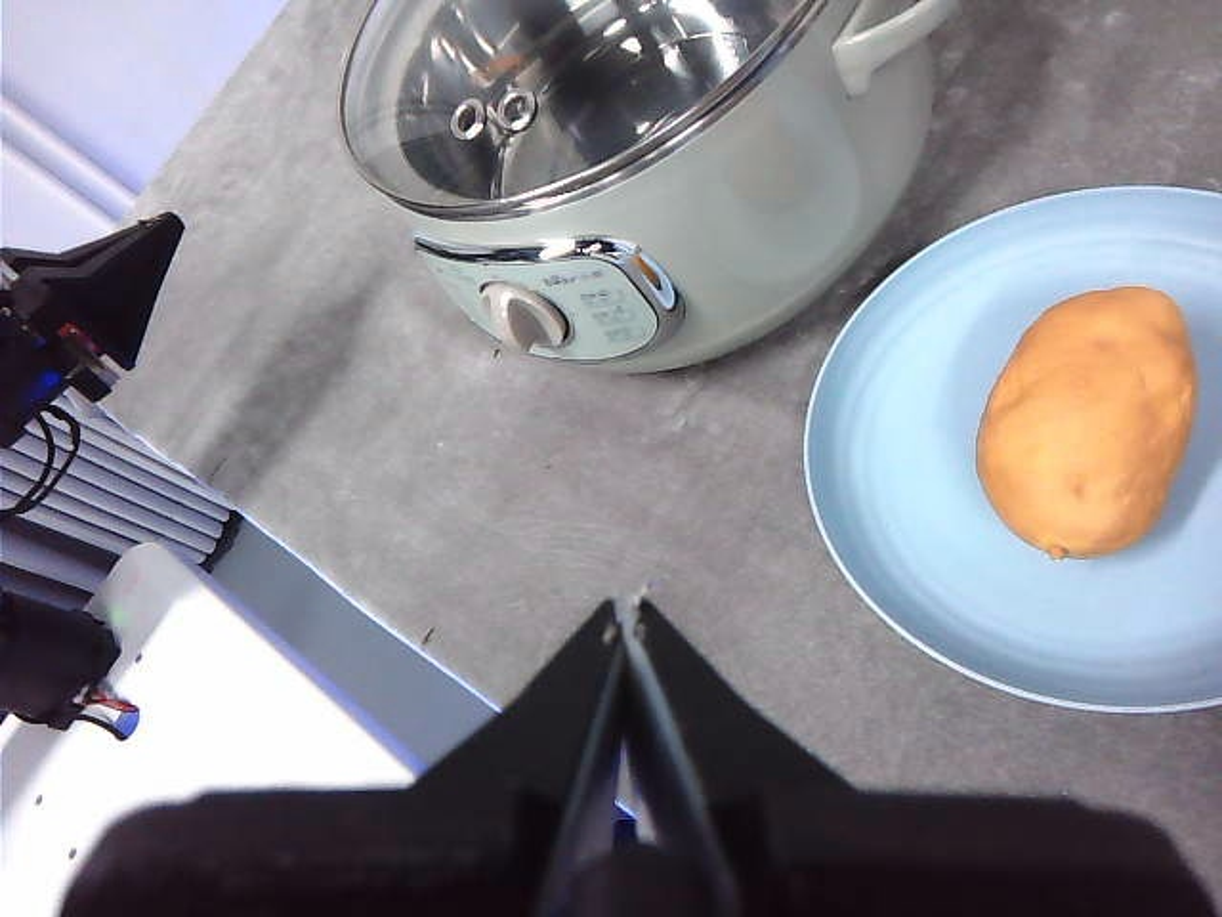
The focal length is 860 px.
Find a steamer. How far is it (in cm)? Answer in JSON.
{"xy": [764, 172], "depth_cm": 31.4}
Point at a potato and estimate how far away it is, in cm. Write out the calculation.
Pixel: (1089, 423)
Edge pixels: (1045, 550), (1132, 288)
Apparent size = sqrt((1132 - 1045)^2 + (550 - 288)^2) = 276 px
True size: about 9.1 cm
Depth = focal length * true size / apparent size = 860 * 9.1 / 276 = 28.4 cm
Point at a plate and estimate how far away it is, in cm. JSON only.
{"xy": [898, 518], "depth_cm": 33.6}
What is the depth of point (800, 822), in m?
0.056
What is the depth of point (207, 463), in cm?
55.4
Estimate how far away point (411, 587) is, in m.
0.437
